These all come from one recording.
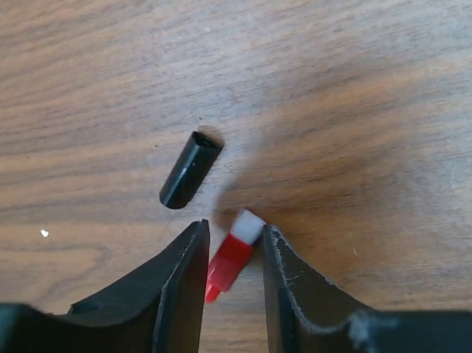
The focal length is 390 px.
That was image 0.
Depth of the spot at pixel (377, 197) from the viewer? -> 138 millimeters
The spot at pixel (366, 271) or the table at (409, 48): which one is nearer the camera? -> The table at (409, 48)
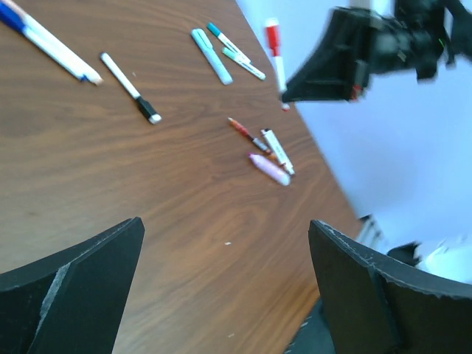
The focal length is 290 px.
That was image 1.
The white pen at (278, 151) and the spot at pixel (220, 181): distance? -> 185 millimeters
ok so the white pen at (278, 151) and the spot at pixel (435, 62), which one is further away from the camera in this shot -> The white pen at (278, 151)
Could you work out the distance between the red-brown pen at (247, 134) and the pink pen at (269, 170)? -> 76 millimeters
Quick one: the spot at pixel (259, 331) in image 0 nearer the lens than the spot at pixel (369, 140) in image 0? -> Nope
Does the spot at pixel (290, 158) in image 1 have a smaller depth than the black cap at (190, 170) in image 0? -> Nope
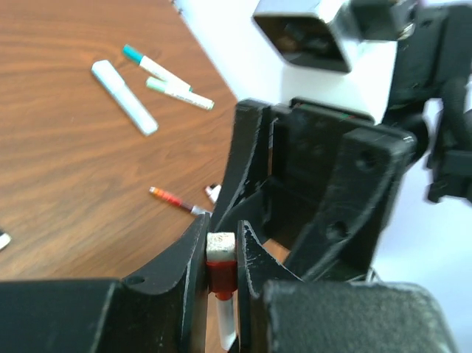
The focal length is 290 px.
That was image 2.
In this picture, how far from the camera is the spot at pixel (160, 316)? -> 49 millimeters
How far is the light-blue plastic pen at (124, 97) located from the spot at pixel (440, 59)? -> 358 millimeters
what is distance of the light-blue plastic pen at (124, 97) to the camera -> 391 millimeters
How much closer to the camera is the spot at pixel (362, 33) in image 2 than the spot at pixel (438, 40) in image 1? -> 230 millimeters
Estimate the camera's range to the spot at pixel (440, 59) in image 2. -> 168 millimeters
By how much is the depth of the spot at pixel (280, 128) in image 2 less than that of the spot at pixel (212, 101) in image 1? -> 343 millimeters
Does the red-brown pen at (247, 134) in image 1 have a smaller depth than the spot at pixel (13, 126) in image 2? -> Nope
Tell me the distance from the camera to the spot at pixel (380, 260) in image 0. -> 144 millimeters
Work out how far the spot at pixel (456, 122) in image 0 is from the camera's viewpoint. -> 124 millimeters
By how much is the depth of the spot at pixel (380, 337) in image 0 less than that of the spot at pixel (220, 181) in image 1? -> 400 millimeters
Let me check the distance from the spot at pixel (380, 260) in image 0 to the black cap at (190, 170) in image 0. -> 80 millimeters
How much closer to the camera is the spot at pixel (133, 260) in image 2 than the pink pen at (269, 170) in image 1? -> 206 millimeters
